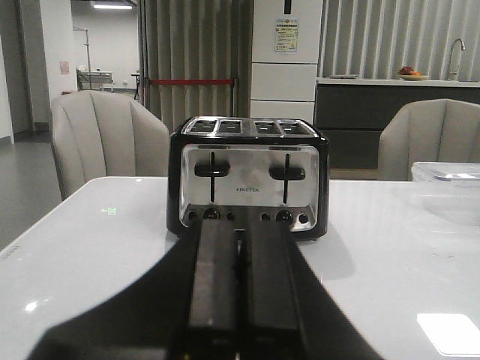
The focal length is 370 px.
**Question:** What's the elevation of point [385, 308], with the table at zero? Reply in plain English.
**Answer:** It's 0.0 inches up.

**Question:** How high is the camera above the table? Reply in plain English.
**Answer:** The camera is at 10.7 inches.

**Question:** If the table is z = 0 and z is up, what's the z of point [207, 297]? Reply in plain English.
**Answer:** It's 8.8 inches up.

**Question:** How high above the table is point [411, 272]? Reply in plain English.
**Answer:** Its height is 0.0 inches.

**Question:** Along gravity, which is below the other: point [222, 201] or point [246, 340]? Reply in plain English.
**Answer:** It's point [222, 201].

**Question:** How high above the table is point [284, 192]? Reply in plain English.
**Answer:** Its height is 3.5 inches.

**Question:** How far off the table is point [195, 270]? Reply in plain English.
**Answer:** Its height is 8.8 inches.

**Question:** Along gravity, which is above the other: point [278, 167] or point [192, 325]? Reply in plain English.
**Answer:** Point [192, 325] is higher.

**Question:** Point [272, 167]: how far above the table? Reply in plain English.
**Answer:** It's 5.0 inches up.

